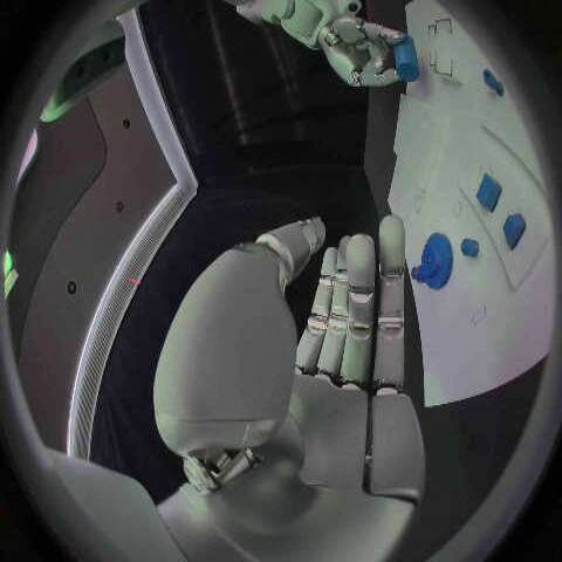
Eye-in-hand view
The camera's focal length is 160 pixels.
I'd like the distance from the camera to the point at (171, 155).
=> 104.7 centimeters
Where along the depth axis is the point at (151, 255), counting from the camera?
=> 100.5 centimeters
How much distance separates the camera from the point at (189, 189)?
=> 125.0 centimeters
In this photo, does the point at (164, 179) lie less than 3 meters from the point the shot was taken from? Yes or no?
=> yes
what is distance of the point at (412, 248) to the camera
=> 22.4 centimeters
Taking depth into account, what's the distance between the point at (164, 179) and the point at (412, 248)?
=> 164.4 centimeters
